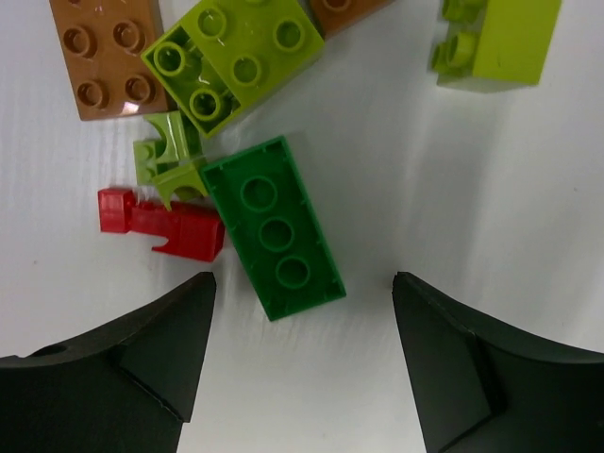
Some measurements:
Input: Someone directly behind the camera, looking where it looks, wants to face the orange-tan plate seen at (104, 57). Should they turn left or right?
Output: left
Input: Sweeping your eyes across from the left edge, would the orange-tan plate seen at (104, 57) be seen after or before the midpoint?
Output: before
